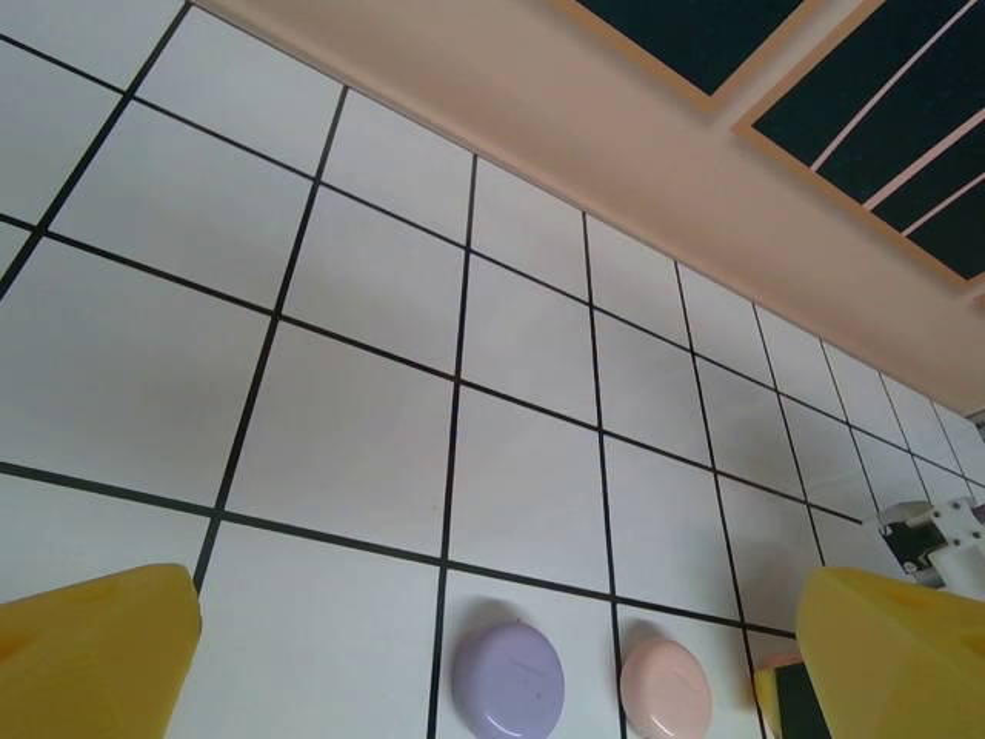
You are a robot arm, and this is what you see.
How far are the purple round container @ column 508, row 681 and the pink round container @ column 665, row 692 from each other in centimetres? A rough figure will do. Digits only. 9
